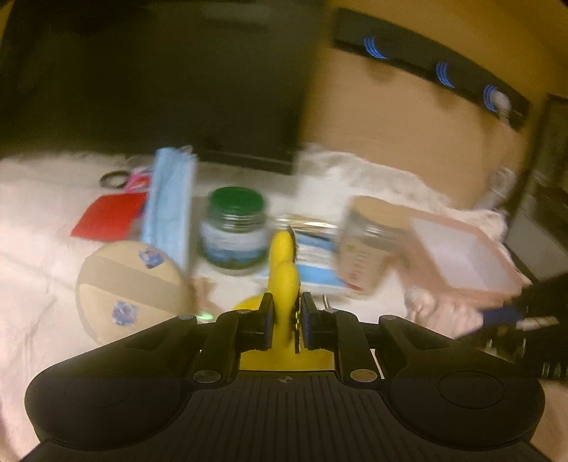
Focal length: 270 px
[INFO] the point at (389, 290) distance to camera: 0.32 m
[INFO] camera range to the point at (375, 292): 0.30 m
[INFO] sensor-to-point at (93, 78) distance: 0.28 m
[INFO] camera depth of the point at (147, 313): 0.17 m
[INFO] camera proximity the point at (210, 268) vs the point at (132, 352): the point at (132, 352)
[INFO] the point at (326, 195) camera depth: 0.44 m
